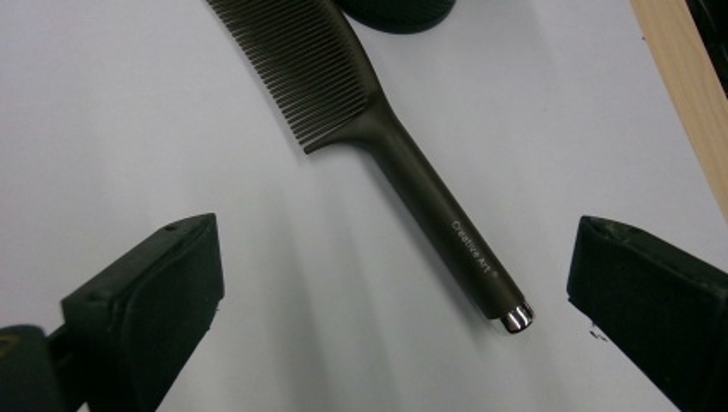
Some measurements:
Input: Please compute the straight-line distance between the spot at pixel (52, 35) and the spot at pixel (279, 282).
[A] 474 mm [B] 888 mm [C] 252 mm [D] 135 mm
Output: D
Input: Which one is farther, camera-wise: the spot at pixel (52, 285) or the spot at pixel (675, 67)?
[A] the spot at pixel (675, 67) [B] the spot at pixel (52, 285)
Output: A
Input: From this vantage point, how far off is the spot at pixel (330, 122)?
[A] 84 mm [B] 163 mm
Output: B
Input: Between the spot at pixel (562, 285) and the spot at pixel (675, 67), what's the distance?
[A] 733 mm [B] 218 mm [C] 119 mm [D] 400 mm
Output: B
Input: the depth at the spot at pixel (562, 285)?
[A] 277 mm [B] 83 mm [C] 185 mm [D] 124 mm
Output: C
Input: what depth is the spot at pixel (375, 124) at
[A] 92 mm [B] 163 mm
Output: B
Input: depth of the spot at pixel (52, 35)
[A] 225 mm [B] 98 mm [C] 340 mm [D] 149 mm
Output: D
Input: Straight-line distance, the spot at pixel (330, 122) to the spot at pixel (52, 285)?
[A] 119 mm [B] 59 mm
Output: A
